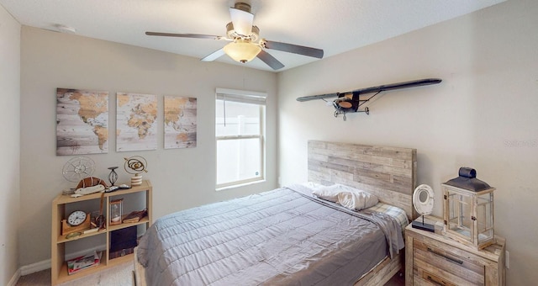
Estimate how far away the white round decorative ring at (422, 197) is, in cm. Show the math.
Endpoints: (423, 183), (423, 215)
True size ≈ 28.6 cm
Size in the image = 215 - 183 = 32 px
Focal length ≈ 220 px
Depth = focal length * true size / size in the image = 220 * 28.6 / 32 = 196.6 cm
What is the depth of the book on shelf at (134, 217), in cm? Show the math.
Endpoints: (122, 219), (147, 214)
True size ≈ 29.1 cm
Size in the image = sqrt((147 - 122)^2 + (219 - 214)^2) = 25 px
Depth = focal length * true size / size in the image = 220 * 29.1 / 25 = 256.1 cm
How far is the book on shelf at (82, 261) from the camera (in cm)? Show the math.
Endpoints: (67, 268), (102, 255)
True size ≈ 39.0 cm
Size in the image = sqrt((102 - 67)^2 + (268 - 255)^2) = 37 px
Depth = focal length * true size / size in the image = 220 * 39.0 / 37 = 231.9 cm
